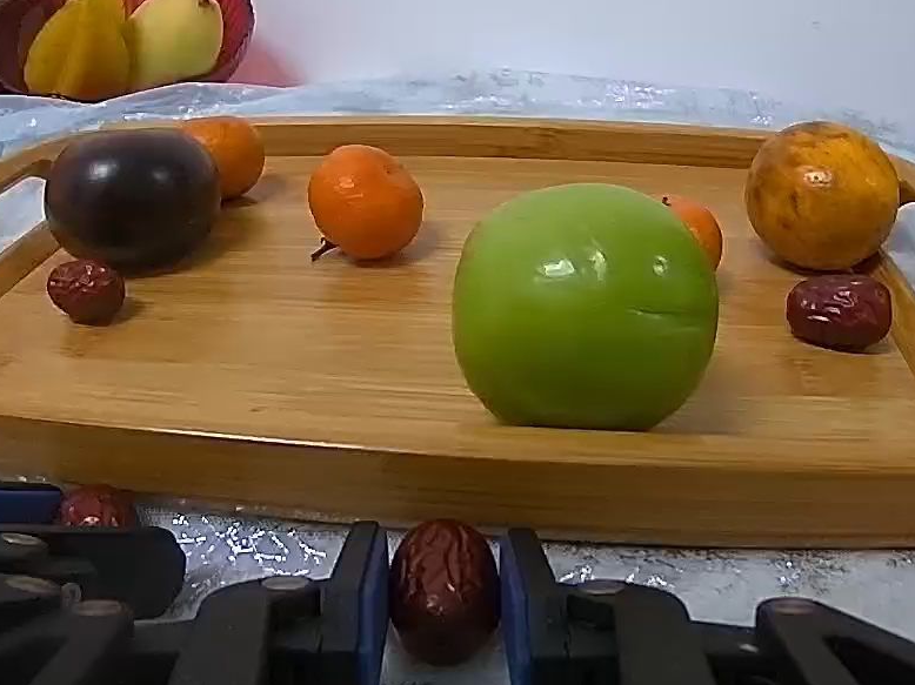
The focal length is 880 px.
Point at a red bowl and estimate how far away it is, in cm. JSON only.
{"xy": [7, 13], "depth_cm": 61.2}
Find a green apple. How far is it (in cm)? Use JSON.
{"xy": [582, 289], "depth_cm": 16.7}
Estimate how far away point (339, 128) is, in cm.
39.4
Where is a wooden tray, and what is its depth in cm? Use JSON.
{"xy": [255, 380], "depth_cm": 22.7}
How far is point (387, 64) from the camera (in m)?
0.74
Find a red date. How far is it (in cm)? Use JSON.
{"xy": [843, 310], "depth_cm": 22.8}
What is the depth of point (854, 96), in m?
0.68
